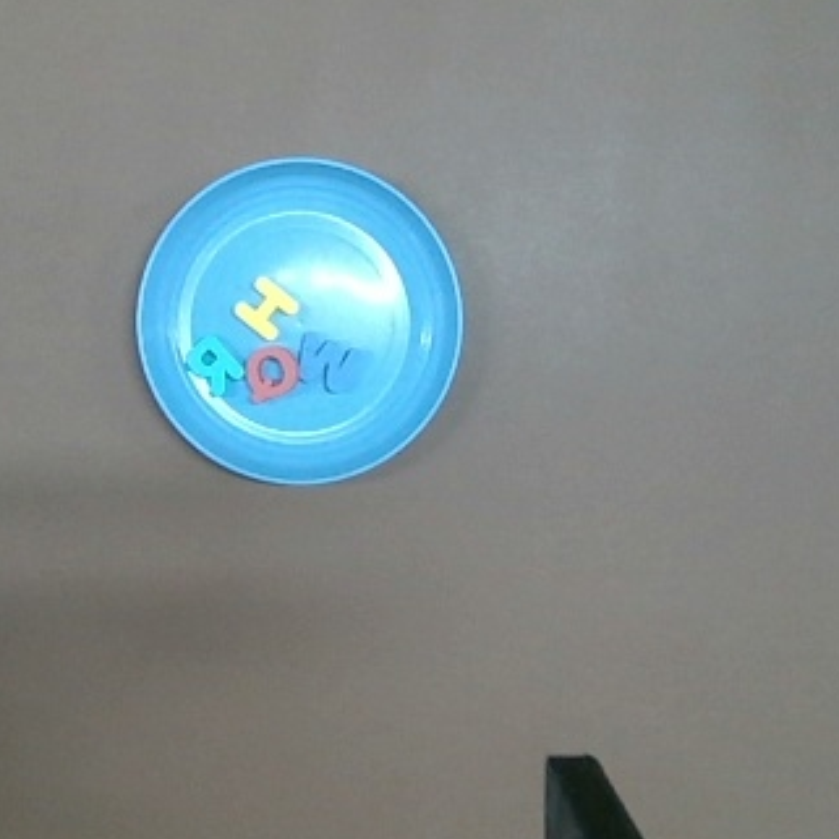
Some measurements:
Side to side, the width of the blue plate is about 20.0 cm.
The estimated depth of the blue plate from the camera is 62.5 cm.
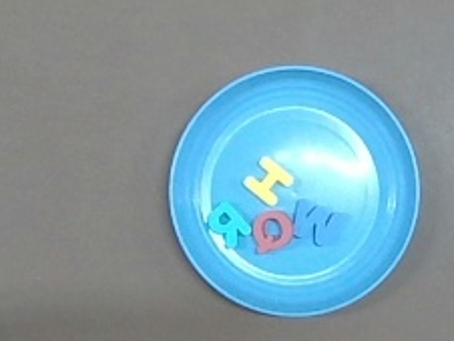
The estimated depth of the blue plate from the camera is 62.8 cm.
